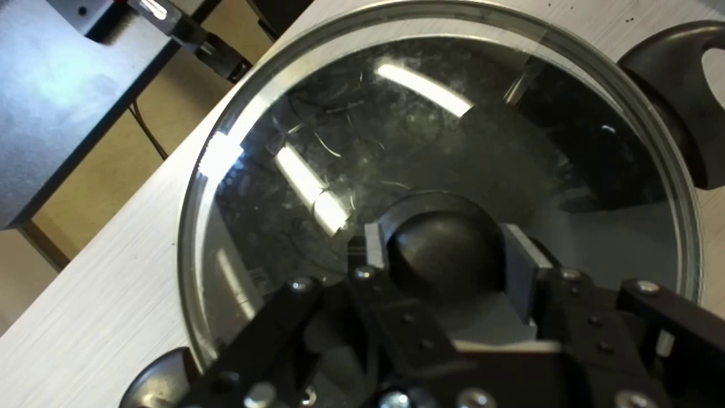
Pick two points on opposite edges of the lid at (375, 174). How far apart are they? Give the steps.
Actual size ≈ 22.5 cm
Edges: (185, 201), (668, 133)
Size in the image = √((668 − 185)² + (201 − 133)²) = 488 px
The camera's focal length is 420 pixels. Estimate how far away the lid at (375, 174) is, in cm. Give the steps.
Distance from the camera = focal length × actual size / size in the image = 420 × 22.5 / 488 = 19.4 cm
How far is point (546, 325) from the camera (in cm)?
11.0
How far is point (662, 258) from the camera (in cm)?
18.8
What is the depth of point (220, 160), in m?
0.198
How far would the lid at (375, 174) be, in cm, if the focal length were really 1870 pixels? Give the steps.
Distance from the camera = focal length × actual size / size in the image = 1870 × 22.5 / 488 = 86.2 cm
